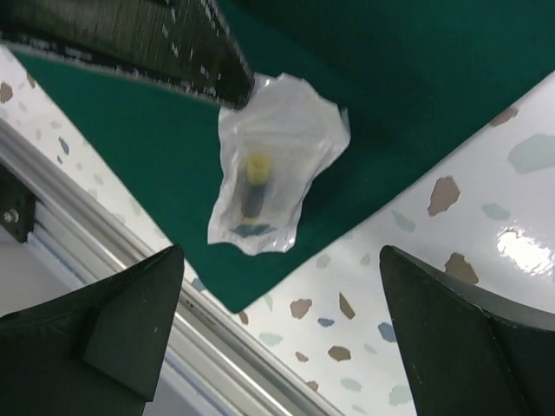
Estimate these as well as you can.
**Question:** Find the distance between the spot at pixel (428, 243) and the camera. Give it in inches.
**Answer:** 6.8in

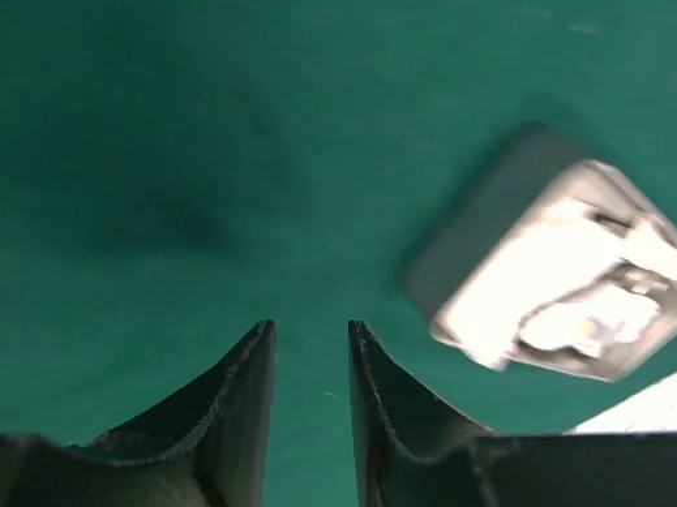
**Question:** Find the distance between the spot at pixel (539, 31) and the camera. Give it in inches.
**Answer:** 6.1in

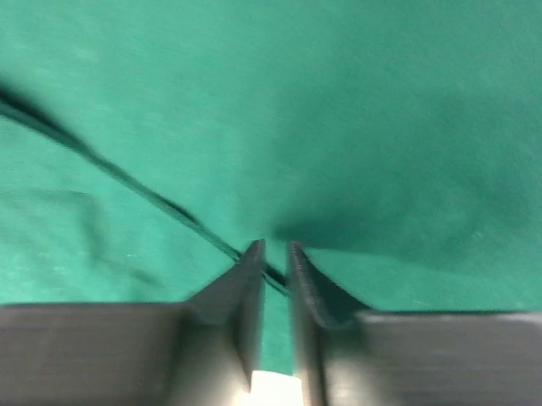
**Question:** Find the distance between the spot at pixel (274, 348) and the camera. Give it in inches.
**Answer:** 8.4in

